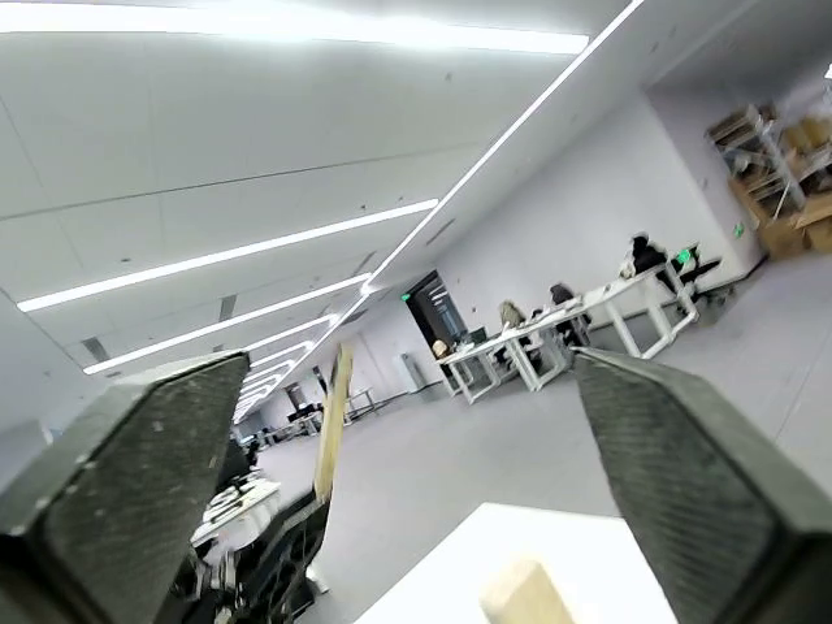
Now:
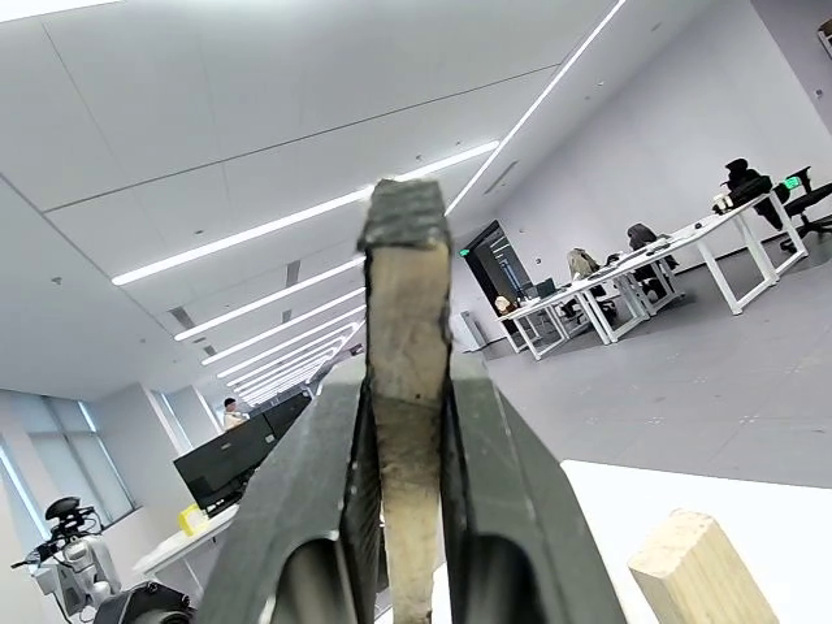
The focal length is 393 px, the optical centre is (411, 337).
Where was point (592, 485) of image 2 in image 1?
[502, 527]
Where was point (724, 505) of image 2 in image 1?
[606, 542]
